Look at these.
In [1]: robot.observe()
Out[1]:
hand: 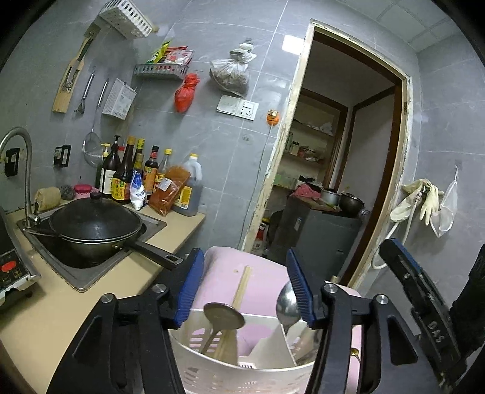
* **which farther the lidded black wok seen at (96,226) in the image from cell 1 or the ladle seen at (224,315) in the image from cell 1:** the lidded black wok
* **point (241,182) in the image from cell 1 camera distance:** 81.9 centimetres
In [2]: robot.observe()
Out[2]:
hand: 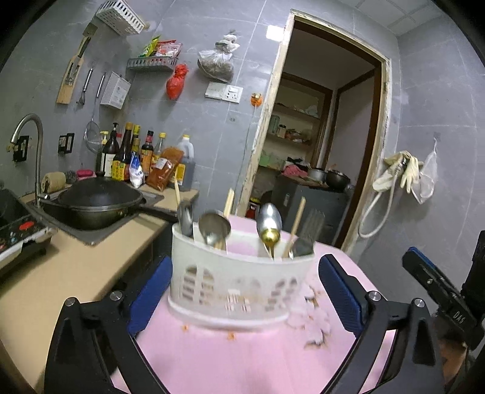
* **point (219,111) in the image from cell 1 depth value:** 74.7 centimetres
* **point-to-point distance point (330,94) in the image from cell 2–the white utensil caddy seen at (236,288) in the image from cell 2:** 246.7 centimetres
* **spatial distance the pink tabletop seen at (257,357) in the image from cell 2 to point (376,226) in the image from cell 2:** 111.7 centimetres
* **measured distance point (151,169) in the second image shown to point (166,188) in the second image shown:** 14.5 centimetres
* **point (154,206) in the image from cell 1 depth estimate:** 68.9 centimetres
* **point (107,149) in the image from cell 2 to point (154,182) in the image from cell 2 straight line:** 28.2 centimetres
